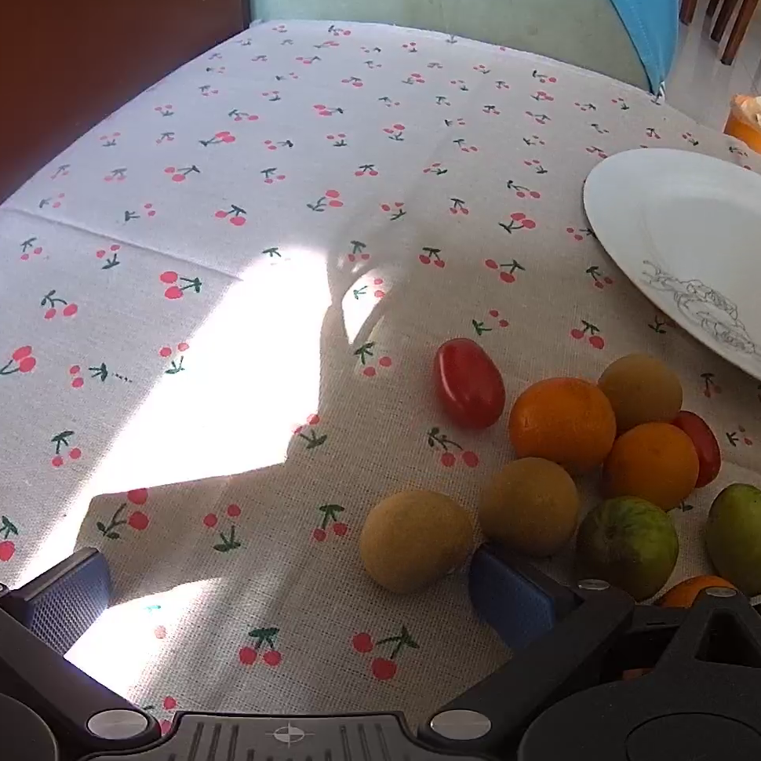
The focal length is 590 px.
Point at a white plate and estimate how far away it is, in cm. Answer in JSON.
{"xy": [732, 253], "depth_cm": 22.9}
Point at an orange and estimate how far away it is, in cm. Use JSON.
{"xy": [562, 420], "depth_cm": 15.4}
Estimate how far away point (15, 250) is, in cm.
23.0
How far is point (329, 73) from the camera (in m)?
0.326
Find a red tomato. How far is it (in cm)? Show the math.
Pixel: (467, 377)
Edges: (456, 339), (481, 428)
Span in the image = sqrt((481 - 456)**2 + (428 - 339)**2) = 92 px
Real span ~ 3.0 cm
Distance from the camera = focal length * real span / span in the image = 590 * 3.0 / 92 = 19.2 cm
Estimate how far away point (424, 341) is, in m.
0.200
